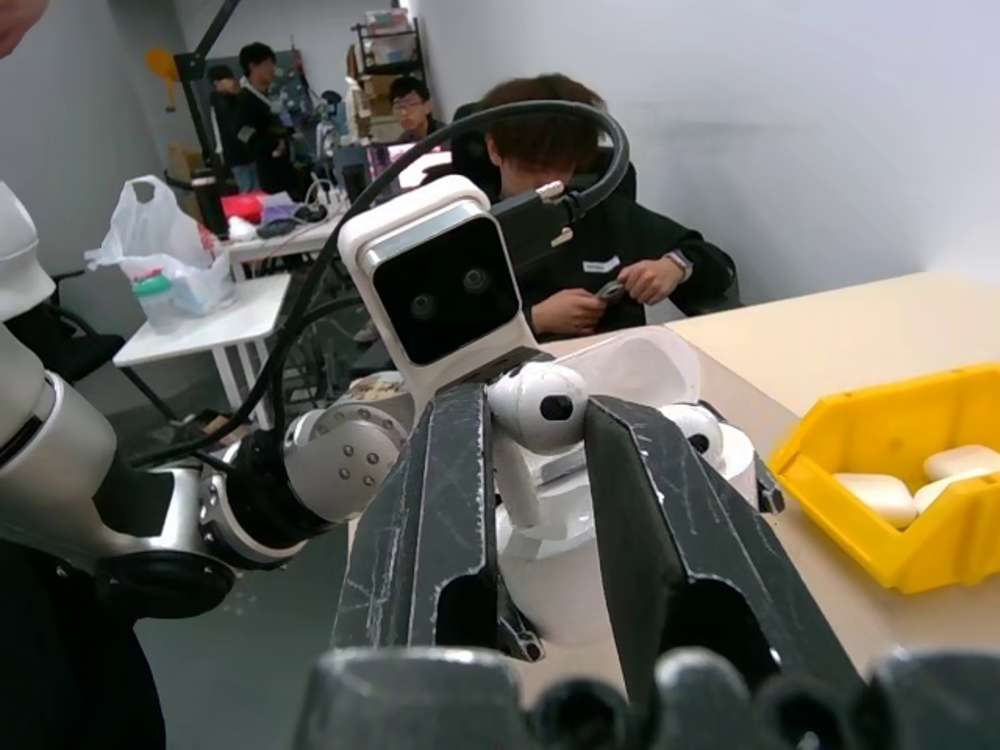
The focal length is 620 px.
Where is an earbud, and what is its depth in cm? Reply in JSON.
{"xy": [539, 399], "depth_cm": 9.6}
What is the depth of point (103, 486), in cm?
28.2
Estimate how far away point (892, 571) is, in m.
0.324
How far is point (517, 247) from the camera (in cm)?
19.8
